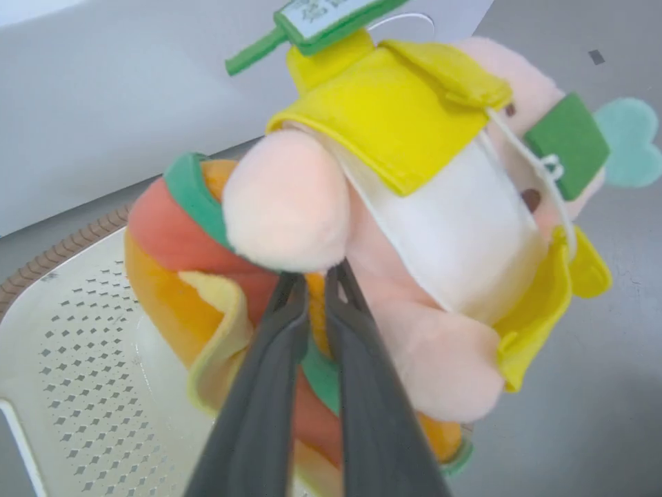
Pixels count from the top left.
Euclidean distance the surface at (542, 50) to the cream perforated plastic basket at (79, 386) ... 620 mm.
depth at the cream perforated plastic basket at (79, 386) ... 257 mm.
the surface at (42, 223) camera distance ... 366 mm.
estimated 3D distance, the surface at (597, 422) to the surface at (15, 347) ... 519 mm.
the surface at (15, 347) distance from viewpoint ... 218 mm.
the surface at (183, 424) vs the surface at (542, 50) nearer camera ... The surface at (183, 424).
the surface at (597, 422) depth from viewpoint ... 348 mm.
